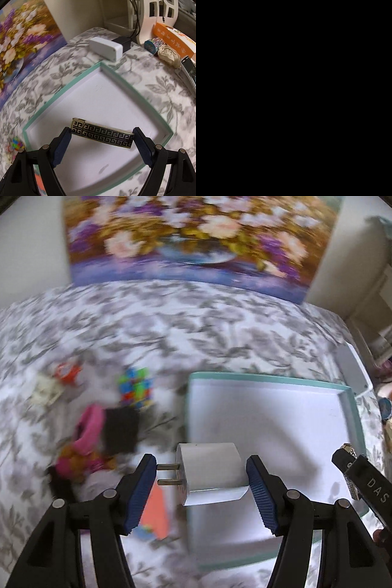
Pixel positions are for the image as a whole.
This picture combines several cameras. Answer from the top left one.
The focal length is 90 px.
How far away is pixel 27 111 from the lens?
24.4cm

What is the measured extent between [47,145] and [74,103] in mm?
149

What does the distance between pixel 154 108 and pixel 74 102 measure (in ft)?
0.58

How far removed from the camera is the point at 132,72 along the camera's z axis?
0.22 meters

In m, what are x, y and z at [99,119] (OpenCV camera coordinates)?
(0.004, 0.044, 0.188)

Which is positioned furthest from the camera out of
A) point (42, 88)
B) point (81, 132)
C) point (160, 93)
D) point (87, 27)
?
point (87, 27)

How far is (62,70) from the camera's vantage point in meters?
0.28

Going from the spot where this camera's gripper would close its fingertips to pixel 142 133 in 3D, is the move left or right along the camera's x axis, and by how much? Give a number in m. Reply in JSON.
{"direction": "right", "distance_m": 0.045}

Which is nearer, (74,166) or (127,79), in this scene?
(74,166)

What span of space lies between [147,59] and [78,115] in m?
0.25

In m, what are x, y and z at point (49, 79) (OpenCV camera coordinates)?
(-0.161, -0.065, 0.275)

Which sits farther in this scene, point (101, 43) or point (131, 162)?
point (101, 43)

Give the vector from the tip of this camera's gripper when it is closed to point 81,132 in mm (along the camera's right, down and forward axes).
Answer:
(-26, -1, -18)

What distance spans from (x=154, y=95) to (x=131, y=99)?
0.198 feet

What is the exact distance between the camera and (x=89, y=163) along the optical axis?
0.15 m

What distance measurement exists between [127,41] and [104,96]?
0.18 m

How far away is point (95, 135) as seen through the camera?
0.11 meters

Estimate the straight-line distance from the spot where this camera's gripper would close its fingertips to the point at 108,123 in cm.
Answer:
5.7

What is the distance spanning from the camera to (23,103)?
261 mm

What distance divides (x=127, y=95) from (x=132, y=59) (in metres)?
0.12

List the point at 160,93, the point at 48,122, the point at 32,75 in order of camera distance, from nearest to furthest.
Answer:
the point at 160,93 < the point at 48,122 < the point at 32,75

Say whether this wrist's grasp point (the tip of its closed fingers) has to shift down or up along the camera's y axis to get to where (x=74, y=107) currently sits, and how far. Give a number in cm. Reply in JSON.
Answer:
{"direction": "up", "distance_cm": 2.2}

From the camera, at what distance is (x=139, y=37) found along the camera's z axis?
0.25 m

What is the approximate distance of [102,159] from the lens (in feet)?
0.50

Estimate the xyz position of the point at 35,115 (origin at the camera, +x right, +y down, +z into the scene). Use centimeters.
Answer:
(-16.2, 4.2, 19.5)

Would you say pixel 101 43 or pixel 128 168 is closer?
pixel 128 168

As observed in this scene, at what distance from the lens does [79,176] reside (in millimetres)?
143
